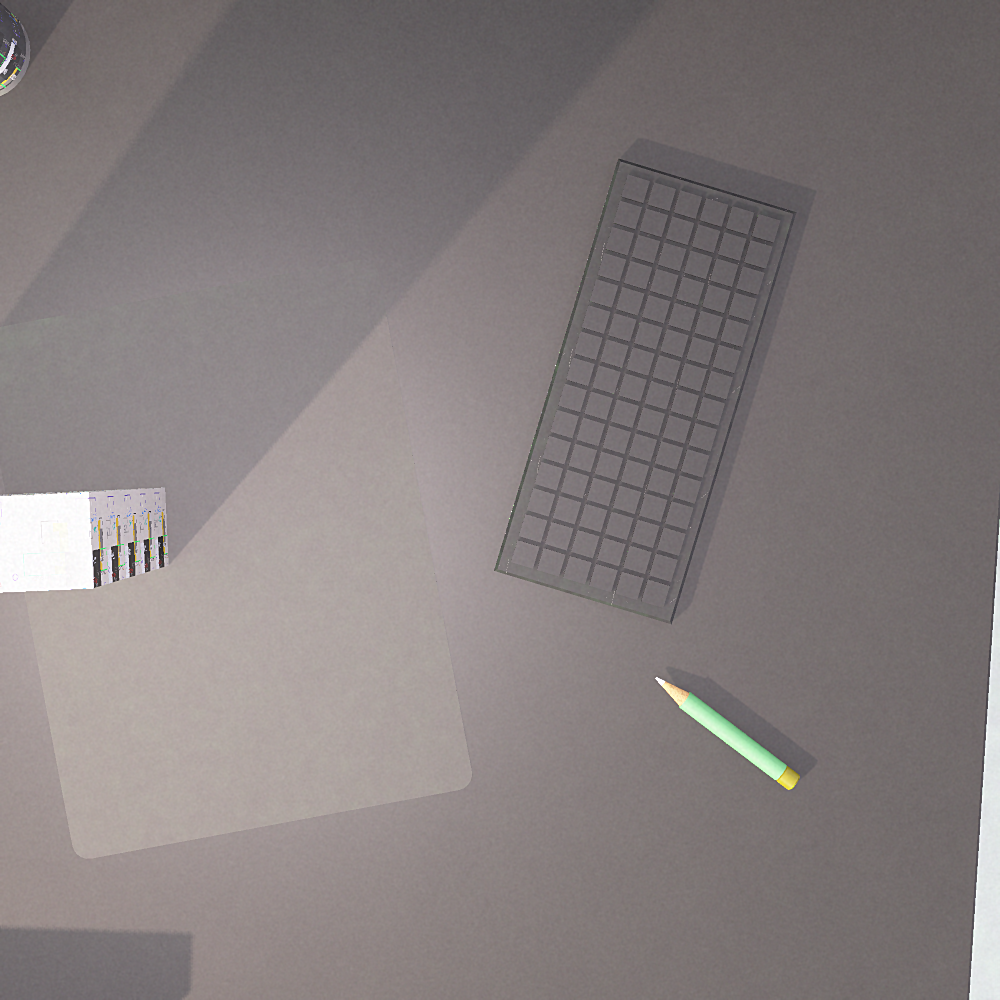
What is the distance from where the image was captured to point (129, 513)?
150.7 centimetres

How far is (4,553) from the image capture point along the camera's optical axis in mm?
1361

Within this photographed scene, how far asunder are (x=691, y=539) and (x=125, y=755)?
0.427m

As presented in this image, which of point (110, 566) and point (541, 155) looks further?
point (541, 155)

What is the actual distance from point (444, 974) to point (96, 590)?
36.6cm

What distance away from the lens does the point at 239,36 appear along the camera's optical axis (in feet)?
5.475

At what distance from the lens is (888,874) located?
5.503 feet

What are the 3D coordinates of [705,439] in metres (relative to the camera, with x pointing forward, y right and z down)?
(1.656, 0.143, -0.042)

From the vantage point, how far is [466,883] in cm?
167.7

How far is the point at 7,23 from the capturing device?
62.73 inches

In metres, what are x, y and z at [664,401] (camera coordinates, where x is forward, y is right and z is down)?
(1.655, 0.115, -0.069)

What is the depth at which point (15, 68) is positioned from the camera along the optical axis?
5.379 ft

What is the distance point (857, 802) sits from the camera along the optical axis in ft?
5.500

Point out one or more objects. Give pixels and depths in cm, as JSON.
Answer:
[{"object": "marker", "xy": [732, 736], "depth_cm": 166.2}]

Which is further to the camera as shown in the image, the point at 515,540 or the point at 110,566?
the point at 515,540

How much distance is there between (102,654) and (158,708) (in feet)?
0.180

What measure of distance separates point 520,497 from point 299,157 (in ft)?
0.936
